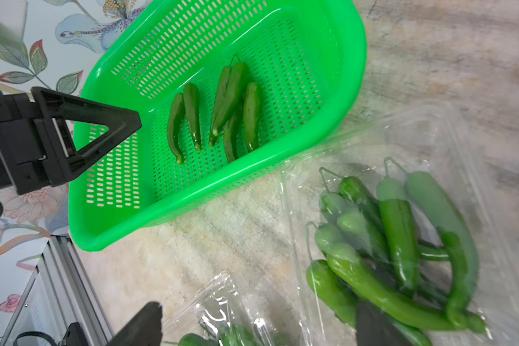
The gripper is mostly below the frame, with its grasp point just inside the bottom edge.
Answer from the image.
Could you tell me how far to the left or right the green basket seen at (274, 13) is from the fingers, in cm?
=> Right by 1.9 centimeters
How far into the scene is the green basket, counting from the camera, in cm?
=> 32.9 centimeters
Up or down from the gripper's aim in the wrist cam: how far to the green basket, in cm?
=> Up by 12.0 centimeters
